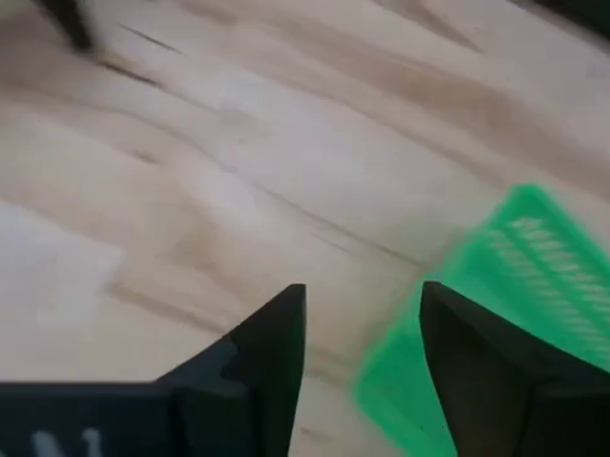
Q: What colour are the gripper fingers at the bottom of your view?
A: Black
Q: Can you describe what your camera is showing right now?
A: I see my dark gripper fingers above a blurry, light wood-patterned surface, with a green basket-like container on the right and a whitish patch on the left.
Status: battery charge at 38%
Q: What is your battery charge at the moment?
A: My battery charge is at 38%.
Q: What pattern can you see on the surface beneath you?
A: It has a wood-grain pattern with light and darker brown streaks.
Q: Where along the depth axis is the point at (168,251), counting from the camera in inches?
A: 7.9
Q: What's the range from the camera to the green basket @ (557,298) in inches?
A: 7.6
